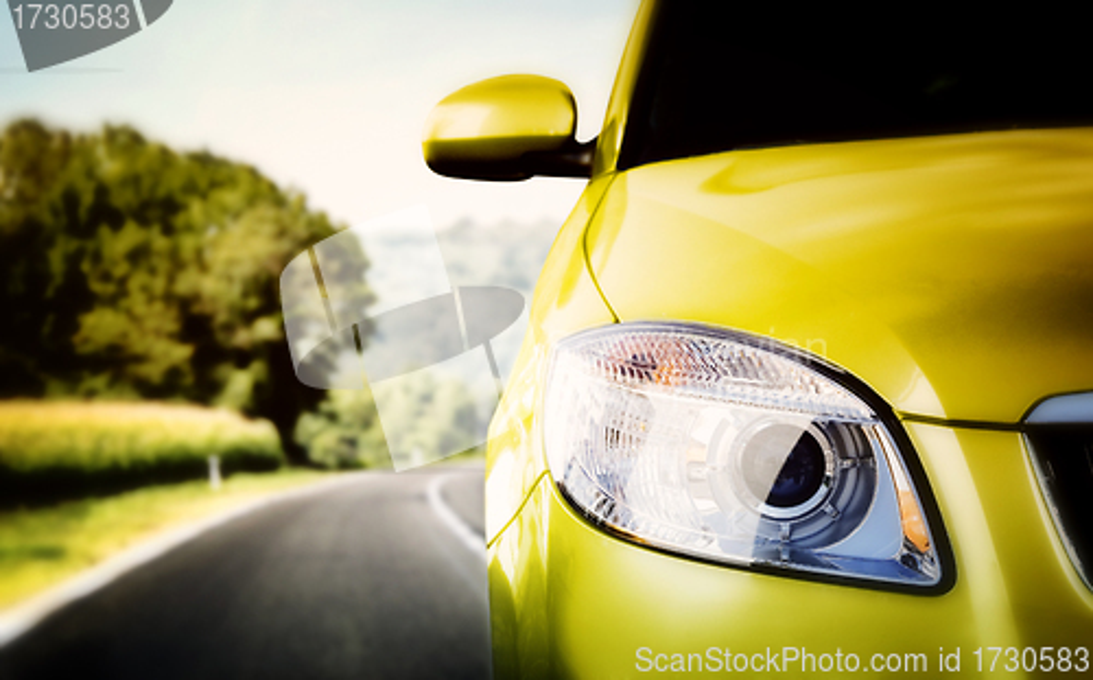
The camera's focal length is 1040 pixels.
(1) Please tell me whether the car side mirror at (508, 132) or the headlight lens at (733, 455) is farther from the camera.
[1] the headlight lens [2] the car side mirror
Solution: [2] the car side mirror
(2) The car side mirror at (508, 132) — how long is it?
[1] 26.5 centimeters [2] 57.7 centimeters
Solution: [1] 26.5 centimeters
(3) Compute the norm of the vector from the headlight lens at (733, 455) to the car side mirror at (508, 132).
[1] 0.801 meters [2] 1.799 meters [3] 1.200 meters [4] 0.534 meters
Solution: [1] 0.801 meters
